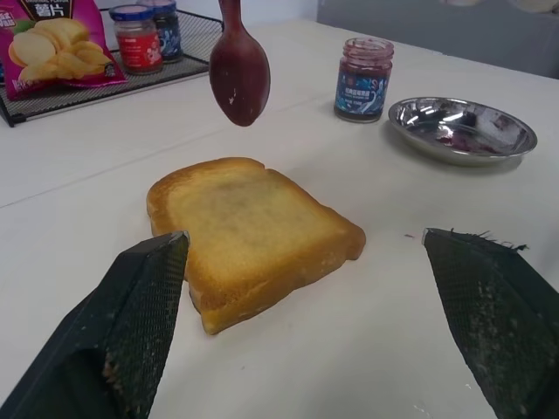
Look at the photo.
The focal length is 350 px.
In camera coordinates, the point at (485, 369) has a depth of 7.3cm.
Along the camera's viewing axis, the point at (302, 244) is 20.4cm out.
The estimated distance from the point at (273, 174) to the point at (302, 244) is 8.4cm.
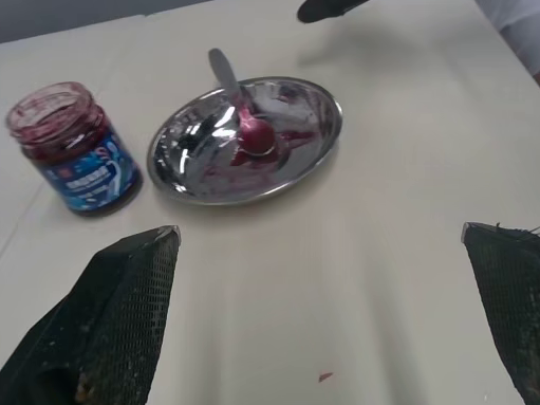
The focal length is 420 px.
In camera coordinates, the slim silver spoon located at (226, 79) has a depth of 34.1cm.
Along the camera's viewing axis, the point at (384, 288) is 21.5cm out.
The estimated distance from the slim silver spoon located at (226, 79) to the round steel dish located at (310, 115) is 8.1cm.
